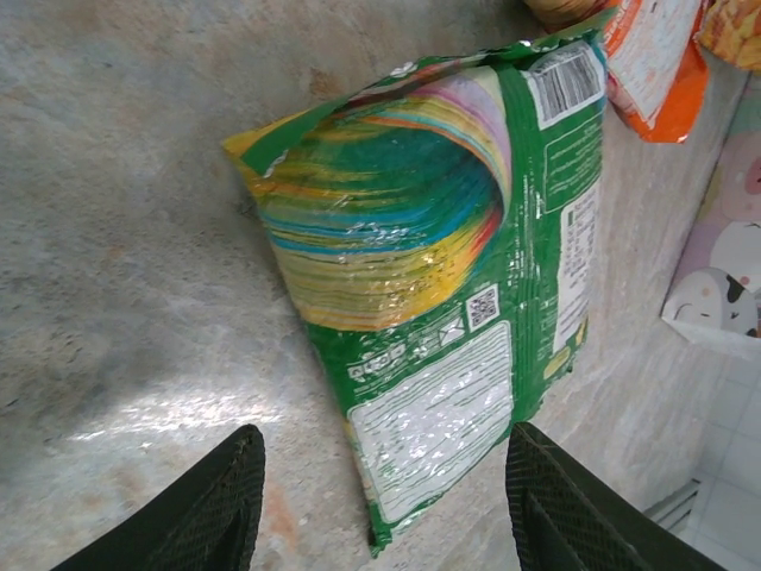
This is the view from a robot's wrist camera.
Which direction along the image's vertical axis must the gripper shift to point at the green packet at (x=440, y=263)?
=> up
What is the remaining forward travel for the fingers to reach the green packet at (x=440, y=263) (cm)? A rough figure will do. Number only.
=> 4
